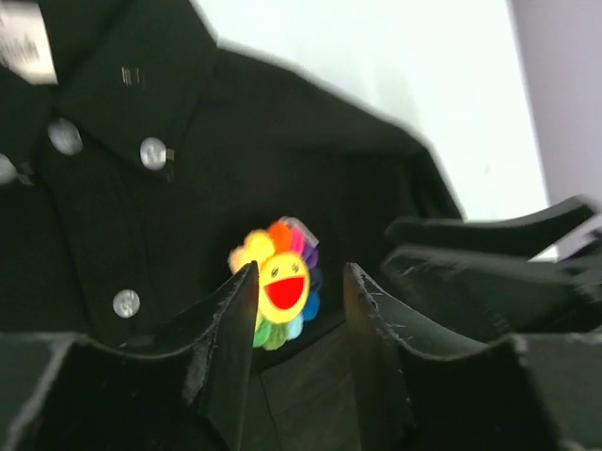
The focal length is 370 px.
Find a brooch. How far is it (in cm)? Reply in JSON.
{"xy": [283, 249], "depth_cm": 20.8}
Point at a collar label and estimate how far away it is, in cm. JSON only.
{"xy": [25, 54], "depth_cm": 14.4}
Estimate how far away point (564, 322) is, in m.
0.16
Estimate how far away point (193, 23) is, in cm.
18.4
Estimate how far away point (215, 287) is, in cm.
18.7
